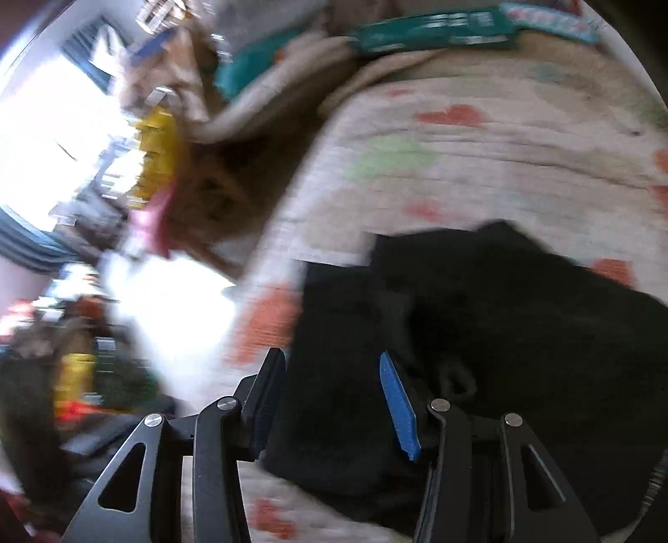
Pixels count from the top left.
From the viewpoint, the spot at (415,98) is farther than the pants located at (480,334) by approximately 14.8 cm.
The spot at (247,395) and the spot at (362,320) differ in depth, and the closer of them is the spot at (247,395).
The z-distance from the camera to the spot at (277,345) is 21.2 cm.
distance from the spot at (158,355) to the pants located at (480,334) is roughly 109.5 cm
The spot at (518,213) appears at a camera distance of 17.0 cm.
The camera is separated from the spot at (283,224) by 29.5 cm.
In the real scene, the spot at (277,345) and the spot at (247,395) are separated by 12.8 cm, point to point.
The camera is separated from the spot at (158,355) by 85.2 cm.
